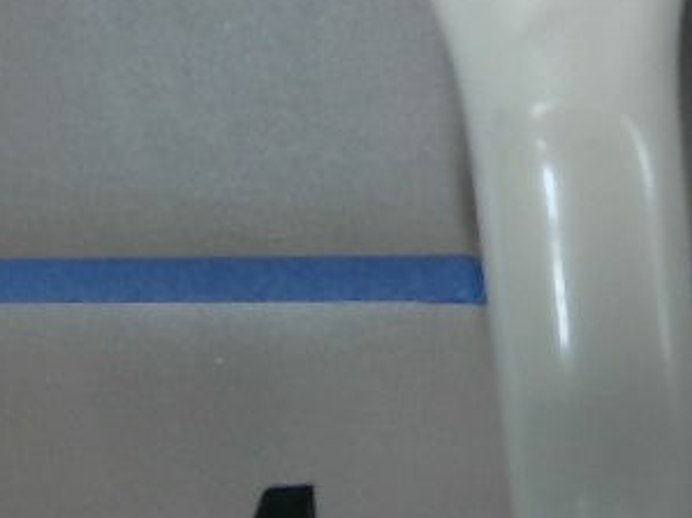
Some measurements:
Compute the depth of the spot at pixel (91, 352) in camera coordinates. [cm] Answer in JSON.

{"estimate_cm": 22}

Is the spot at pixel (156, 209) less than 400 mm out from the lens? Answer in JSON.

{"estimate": true}

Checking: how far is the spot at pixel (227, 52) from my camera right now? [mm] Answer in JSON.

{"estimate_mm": 178}

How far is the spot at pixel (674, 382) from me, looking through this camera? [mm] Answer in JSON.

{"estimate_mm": 127}

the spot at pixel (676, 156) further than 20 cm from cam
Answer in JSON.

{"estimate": false}

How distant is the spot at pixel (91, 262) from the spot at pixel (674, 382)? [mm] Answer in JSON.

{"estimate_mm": 117}

